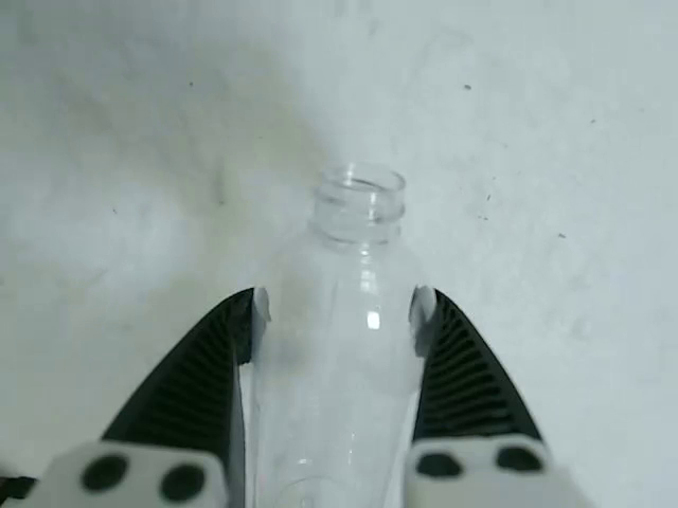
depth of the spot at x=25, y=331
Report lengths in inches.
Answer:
6.5in
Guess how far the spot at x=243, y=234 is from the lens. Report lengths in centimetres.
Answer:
16.2cm
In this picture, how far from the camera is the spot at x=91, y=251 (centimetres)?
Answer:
15.8cm
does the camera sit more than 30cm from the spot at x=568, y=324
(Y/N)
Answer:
N
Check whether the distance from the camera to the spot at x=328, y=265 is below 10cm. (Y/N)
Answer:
N
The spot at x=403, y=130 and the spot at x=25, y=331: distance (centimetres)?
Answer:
14.6cm
